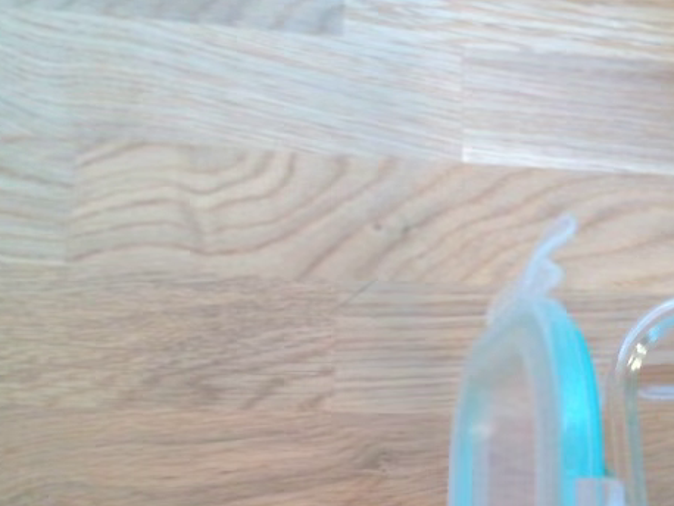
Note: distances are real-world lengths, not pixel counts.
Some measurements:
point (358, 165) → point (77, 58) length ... 117 mm.
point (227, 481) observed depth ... 322 mm.
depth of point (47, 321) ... 329 mm.
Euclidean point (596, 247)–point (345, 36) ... 136 mm.
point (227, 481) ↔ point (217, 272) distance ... 77 mm.
